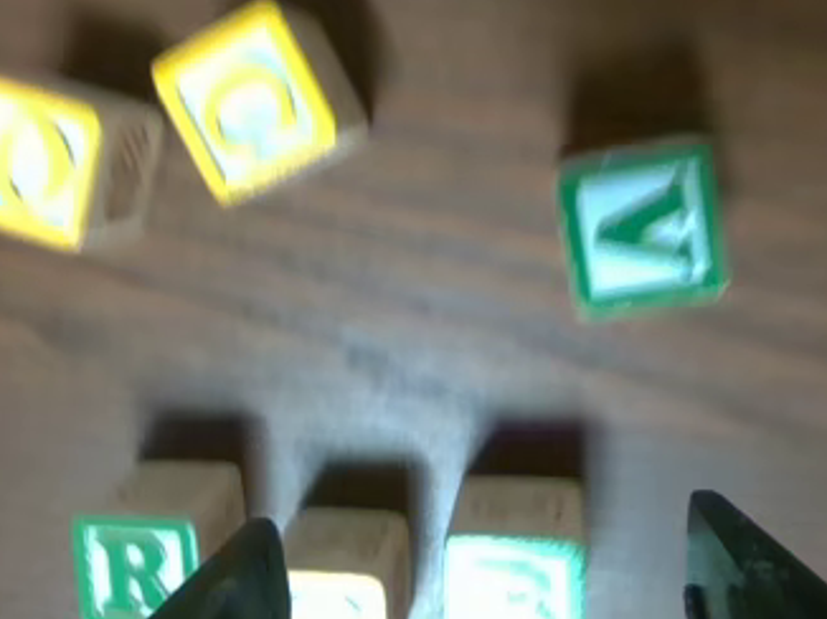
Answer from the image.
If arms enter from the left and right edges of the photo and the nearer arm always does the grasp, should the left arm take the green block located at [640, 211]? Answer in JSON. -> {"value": "no"}
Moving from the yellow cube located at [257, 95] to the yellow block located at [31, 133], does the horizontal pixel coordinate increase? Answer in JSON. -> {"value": "no"}
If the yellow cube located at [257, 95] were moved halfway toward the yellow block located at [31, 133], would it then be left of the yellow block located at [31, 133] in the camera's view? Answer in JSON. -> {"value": "no"}
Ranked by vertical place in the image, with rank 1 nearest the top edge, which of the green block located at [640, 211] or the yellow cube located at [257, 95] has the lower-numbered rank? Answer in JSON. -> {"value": "the yellow cube"}
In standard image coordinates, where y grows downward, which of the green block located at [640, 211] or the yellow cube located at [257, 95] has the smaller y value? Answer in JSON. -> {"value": "the yellow cube"}
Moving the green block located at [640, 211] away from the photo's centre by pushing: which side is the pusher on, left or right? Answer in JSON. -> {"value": "left"}
